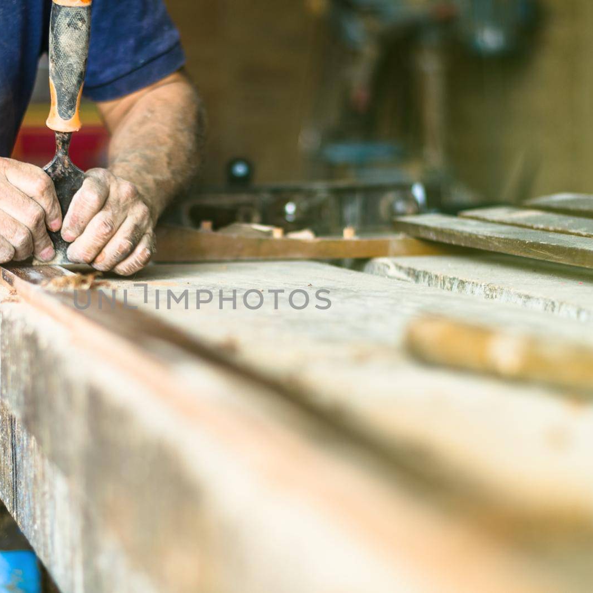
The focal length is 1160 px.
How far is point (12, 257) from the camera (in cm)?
100.8
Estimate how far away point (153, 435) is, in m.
0.676
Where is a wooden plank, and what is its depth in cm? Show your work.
Position in the image: (277, 246)
Endpoints: (156, 246), (446, 249)
Span in pixels = √((446 - 156)² + (249 - 246)²) = 290 px
Actual span ≈ 30.0 cm
Depth = focal length · actual span / span in pixels = 1160 · 30.0 / 290 = 120.0 cm
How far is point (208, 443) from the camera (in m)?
0.647
